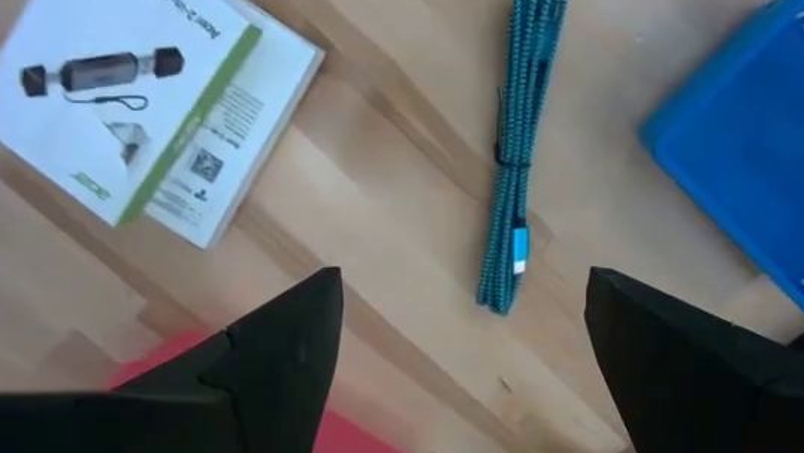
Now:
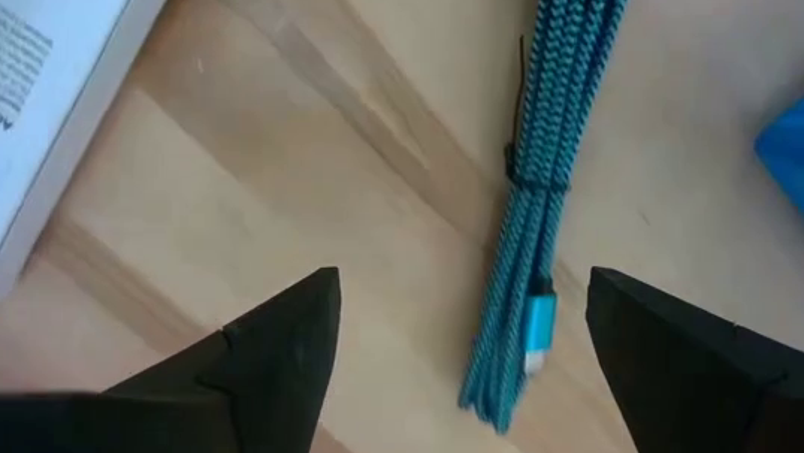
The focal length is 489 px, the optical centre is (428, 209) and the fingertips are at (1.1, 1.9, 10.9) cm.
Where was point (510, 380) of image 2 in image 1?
[506, 282]
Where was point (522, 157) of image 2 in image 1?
[503, 150]
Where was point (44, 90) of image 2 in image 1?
[257, 128]
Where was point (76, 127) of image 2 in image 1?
[266, 147]
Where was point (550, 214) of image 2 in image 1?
[521, 180]
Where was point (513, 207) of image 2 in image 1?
[500, 178]
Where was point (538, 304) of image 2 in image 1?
[518, 233]
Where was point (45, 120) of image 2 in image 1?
[256, 143]
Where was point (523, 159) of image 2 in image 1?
[504, 151]
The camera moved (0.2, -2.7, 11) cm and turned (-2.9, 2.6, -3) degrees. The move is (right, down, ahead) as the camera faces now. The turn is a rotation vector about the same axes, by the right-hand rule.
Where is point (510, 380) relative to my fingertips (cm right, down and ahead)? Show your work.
Match in image 1: (506, 282)
Lens distortion: small
Corrected for the turn = (506, 282) rotated by (2.9, -2.6, 3) degrees = (480, 260)
Shift in y = 260 − 380 = -120 px
Pixels from centre = 260 − 209 = 51 px
Depth = (focal length × move down − pixels from centre × move ahead) / shift = (489 × (-2.7) − 51 × 11) / (-120) = (-1320.3 − 561) / (-120) = -1881.3 / (-120) = 15.7 cm
Right of the camera = (x − centre x) × depth / focal length = (510 − 428) × 15.7 / 489 = 2.6 cm
Down from the camera = (y − centre y) × depth / focal length = (380 − 209) × 15.7 / 489 = 5.5 cm
From the fingertips = (right, down, depth) − fingertips = (2.6, 5.5, 15.7) − (1.1, 1.9, 10.9) = (1.5, 3.6, 4.8) cm
Between the fingers? no
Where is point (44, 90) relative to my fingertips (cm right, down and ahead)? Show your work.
Match in image 1: (257, 128)
Lens distortion: small
Corrected for the turn = (257, 128) rotated by (2.9, -2.6, 3) degrees = (235, 91)
Shift in x = 235 − 44 = 191 px
Pixels from centre = 235 − 428 = -193 px
Depth = (focal length × move right − pixels from centre × move ahead) / shift = (489 × 0.2 − (-193) × 11) / 191 = (97.8 − (-2123)) / 191 = 2220.8 / 191 = 11.6 cm
Right of the camera ≈ -9.3 cm
Down from the camera ≈ -2.9 cm
From the fingertips = (right, down, depth) − fingertips = (-9.3, -2.9, 11.6) − (1.1, 1.9, 10.9) = (-10.4, -4.8, 0.7) cm
Between the fingers? no
